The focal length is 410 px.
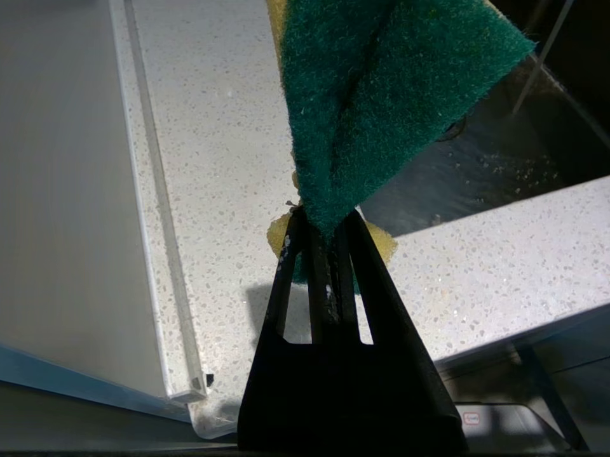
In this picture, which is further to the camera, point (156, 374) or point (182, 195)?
point (182, 195)

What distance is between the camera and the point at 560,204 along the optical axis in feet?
1.149

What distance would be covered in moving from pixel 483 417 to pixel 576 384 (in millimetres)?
206

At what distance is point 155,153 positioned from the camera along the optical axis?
355 millimetres

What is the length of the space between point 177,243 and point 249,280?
67 mm

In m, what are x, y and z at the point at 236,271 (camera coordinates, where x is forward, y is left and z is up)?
(0.321, 0.054, -0.034)

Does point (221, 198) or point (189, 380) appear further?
point (221, 198)

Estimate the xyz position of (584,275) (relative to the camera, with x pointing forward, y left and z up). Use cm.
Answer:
(32.0, -21.1, -3.6)

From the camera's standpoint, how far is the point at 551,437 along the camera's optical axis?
89.5cm

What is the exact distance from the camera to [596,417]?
2.866 feet

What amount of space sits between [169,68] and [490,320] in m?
0.394

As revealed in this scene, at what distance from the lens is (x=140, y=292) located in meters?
0.242

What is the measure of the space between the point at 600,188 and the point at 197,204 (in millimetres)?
342

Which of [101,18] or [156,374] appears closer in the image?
[156,374]

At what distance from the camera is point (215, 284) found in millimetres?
316

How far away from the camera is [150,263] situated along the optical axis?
0.906ft

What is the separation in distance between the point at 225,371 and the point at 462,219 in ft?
0.722

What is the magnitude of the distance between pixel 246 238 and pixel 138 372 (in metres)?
0.154

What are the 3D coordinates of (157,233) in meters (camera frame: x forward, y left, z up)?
(0.289, 0.105, -0.004)

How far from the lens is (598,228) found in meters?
0.340

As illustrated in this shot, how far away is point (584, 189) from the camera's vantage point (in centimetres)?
35.7
